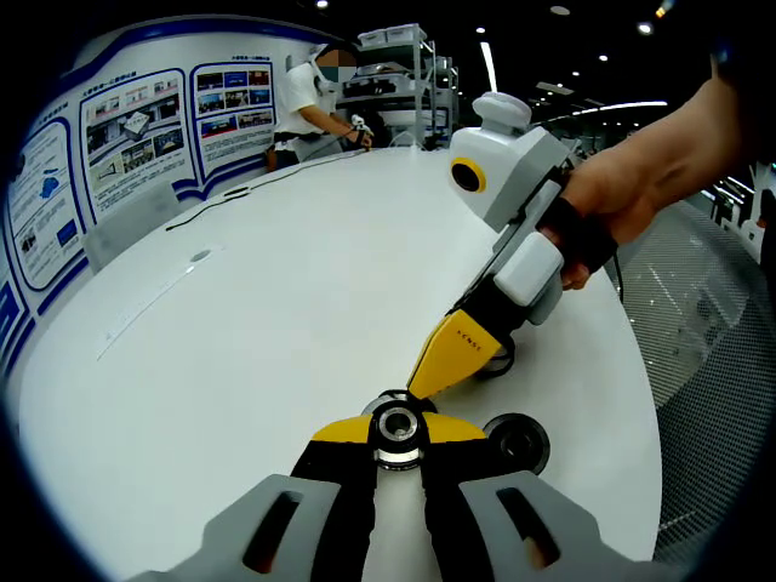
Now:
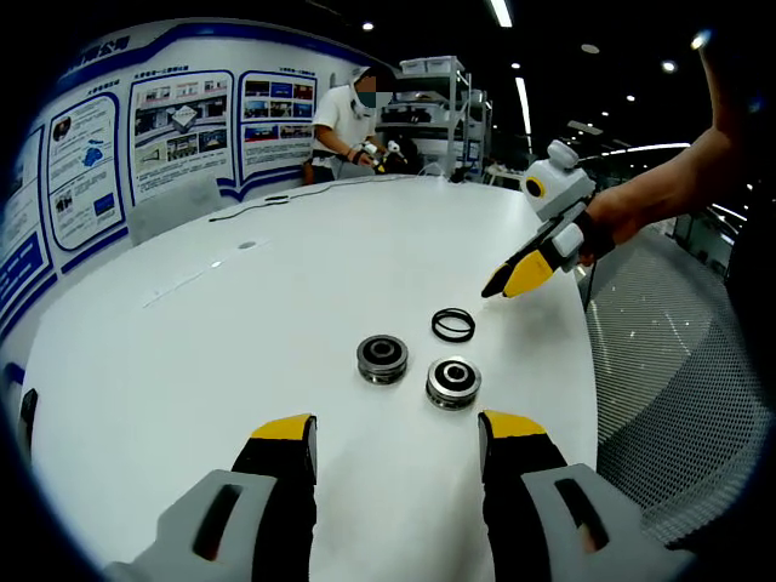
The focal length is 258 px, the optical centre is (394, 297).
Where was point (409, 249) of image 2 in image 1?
[396, 234]
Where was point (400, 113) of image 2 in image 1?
[363, 86]
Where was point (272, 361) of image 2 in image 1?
[240, 443]
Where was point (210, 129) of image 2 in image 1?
[164, 131]
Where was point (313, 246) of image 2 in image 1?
[276, 246]
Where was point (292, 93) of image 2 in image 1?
[247, 81]
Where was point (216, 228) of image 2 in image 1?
[170, 239]
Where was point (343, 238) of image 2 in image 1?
[312, 229]
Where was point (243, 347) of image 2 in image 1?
[200, 419]
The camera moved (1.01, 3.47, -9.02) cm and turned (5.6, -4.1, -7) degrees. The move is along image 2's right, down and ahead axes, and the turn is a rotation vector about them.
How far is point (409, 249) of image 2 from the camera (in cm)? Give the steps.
Same point in image 1: (396, 234)
Lens distortion: small
With the camera's turn undone = (396, 234) rotated by (-5.6, 4.1, 7) degrees = (420, 262)
Shift in y = 262 - 249 = 13 px
Pixels from centre = 262 - 297 = -35 px
Depth = (focal length · move down - pixels from centre · move ahead) / shift = (258 · 3.47 - (-35) · (-9.02)) / 13 = (895.26 - 315.7) / 13 = 579.56 / 13 = 44.6 cm
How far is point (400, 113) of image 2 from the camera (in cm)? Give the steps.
Same point in image 1: (363, 86)
Lens distortion: too large to triangulate
Estimated depth ≈ 204.5 cm
